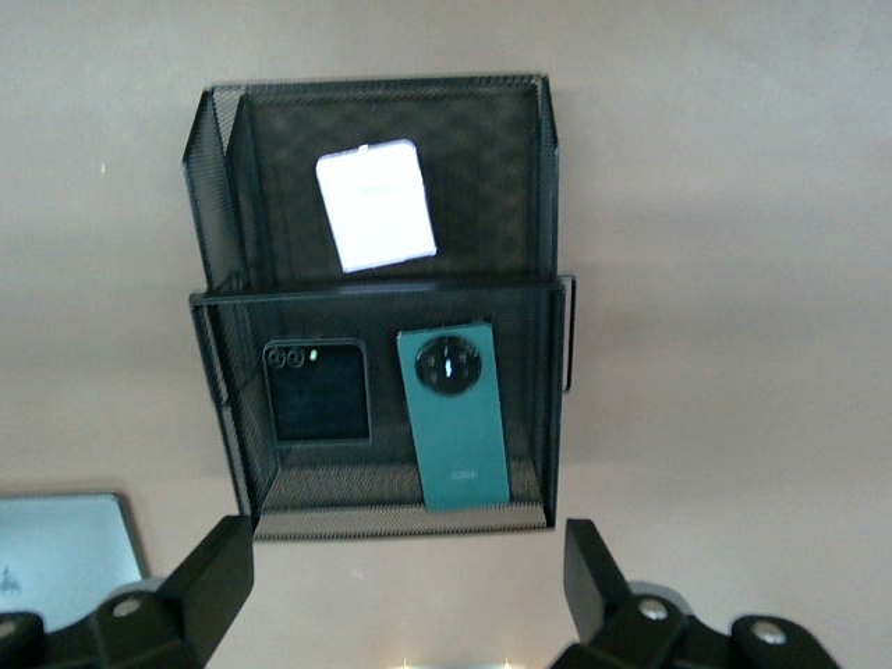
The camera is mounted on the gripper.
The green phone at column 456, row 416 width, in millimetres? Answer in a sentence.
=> From the image, the width of the green phone at column 456, row 416 is estimated at 66 mm.
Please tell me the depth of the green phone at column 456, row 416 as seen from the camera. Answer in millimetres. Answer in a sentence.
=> The camera is separated from the green phone at column 456, row 416 by 393 mm.
